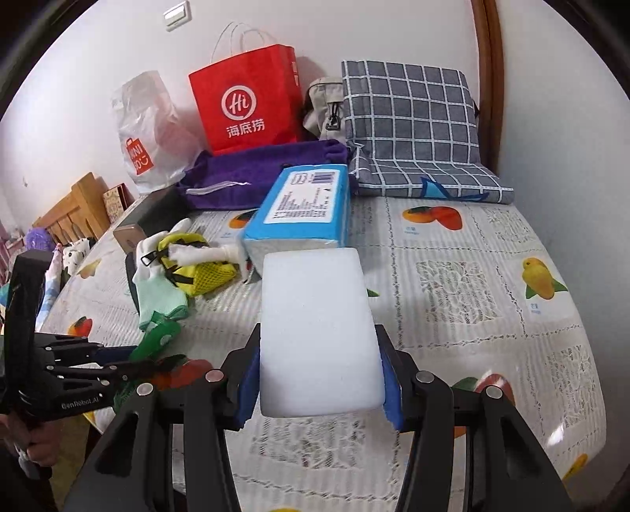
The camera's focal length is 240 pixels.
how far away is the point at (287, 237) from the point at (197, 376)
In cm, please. 14.7 cm
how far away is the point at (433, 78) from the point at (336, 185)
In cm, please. 35.8 cm
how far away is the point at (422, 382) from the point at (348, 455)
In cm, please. 10.4 cm
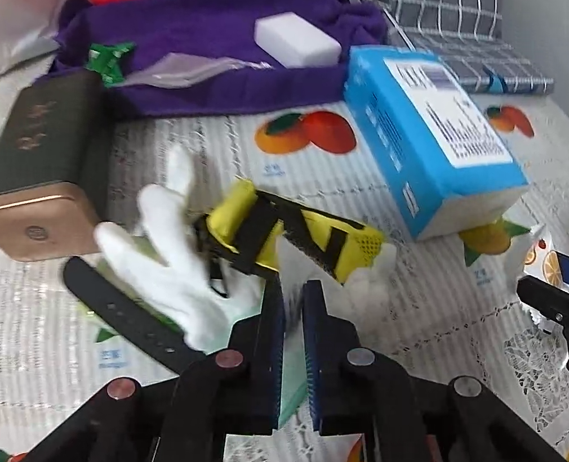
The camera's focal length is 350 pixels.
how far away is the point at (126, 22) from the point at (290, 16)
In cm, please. 20.3 cm
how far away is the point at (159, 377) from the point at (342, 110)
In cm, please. 25.9 cm
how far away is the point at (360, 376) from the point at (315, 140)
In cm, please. 22.7 cm
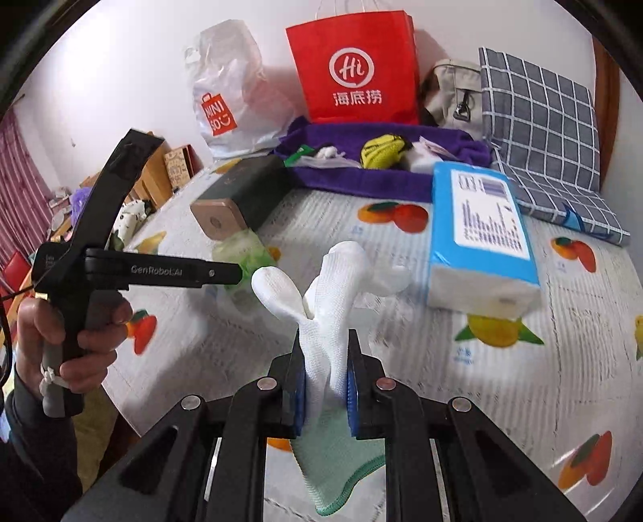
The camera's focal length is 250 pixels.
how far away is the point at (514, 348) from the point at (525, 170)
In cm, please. 32.0 cm
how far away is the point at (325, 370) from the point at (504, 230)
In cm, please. 17.1 cm
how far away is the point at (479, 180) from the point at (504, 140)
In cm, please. 19.1 cm
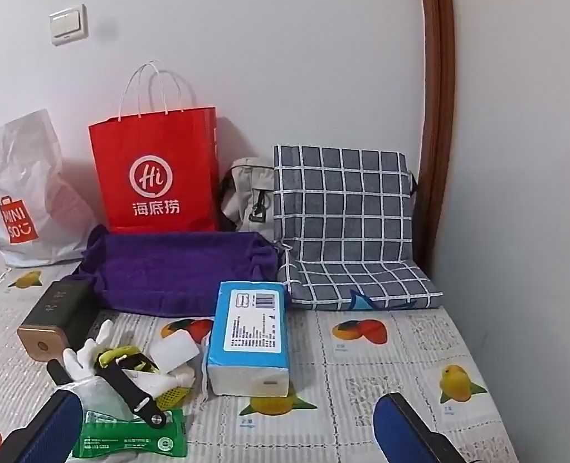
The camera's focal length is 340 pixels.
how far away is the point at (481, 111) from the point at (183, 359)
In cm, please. 68.5 cm
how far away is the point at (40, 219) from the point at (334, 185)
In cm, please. 55.4 cm
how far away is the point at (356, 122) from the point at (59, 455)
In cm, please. 77.8 cm
